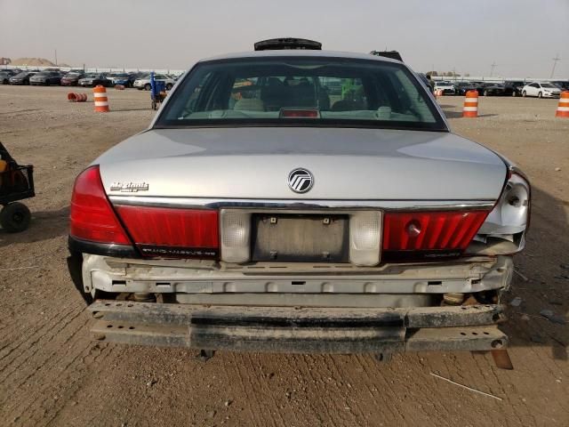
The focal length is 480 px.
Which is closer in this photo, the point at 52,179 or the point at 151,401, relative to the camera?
the point at 151,401

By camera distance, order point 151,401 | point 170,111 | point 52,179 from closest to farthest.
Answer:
point 151,401 → point 170,111 → point 52,179

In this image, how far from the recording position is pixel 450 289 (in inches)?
84.6

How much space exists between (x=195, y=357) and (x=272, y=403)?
23.2 inches

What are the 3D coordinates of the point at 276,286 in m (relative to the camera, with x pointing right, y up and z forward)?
(-0.03, -0.32, 2.11)

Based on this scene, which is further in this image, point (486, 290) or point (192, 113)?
point (192, 113)

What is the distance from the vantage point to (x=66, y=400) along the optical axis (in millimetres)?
2482

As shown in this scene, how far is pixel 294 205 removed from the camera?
197 centimetres

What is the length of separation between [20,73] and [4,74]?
3.24m

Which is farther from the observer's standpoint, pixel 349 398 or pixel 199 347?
pixel 349 398

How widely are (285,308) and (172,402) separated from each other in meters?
0.89

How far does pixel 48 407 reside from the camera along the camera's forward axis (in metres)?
2.43

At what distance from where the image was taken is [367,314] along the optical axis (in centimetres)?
208

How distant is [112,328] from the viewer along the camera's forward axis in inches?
85.9

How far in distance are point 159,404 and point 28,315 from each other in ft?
4.77

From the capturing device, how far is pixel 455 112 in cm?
2253

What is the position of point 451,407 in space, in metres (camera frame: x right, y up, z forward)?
(0.86, -1.00, 2.48)

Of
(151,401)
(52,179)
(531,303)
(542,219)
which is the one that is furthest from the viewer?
(52,179)

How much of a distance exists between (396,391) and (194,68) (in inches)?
97.7

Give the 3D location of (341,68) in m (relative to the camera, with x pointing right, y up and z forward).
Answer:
(0.39, 0.99, 3.28)

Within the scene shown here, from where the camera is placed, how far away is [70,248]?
2248mm

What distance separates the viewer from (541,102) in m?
32.5

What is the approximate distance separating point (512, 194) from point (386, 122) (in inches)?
36.7
